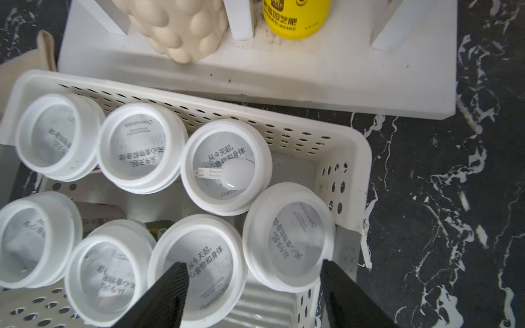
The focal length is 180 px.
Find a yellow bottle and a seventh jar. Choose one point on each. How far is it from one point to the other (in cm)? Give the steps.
Yellow bottle: at (295, 20), depth ≈ 17.7 cm
Seventh jar: at (288, 240), depth ≈ 13.0 cm
Offset in the image plane ≈ 18.1 cm
Depth offset = 17.7 − 13.0 = 4.7 cm
Distance = √(offset in the image plane² + depth offset²) = √(18.1² + 4.7²) = 18.7 cm
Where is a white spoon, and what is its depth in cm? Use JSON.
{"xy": [228, 173], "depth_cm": 14.3}
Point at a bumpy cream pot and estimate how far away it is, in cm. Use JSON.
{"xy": [181, 31], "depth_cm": 17.4}
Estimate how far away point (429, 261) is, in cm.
19.0
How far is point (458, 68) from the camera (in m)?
0.207
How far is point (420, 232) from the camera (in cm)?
19.4
